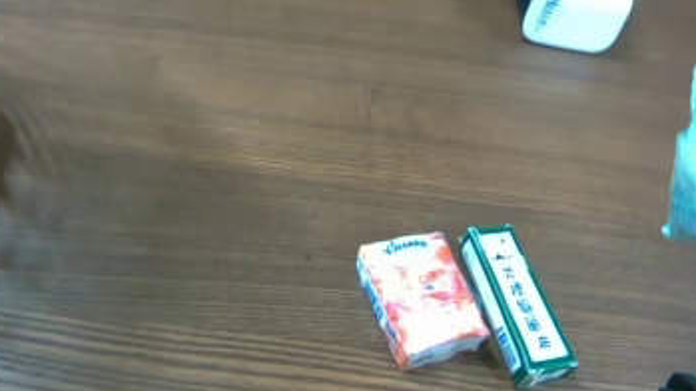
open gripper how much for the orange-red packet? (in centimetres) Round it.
5 centimetres
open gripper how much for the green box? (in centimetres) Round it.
4 centimetres
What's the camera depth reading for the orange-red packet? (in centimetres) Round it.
37 centimetres
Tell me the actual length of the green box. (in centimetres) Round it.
10 centimetres
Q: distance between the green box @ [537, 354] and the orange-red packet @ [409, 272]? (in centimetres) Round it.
8 centimetres
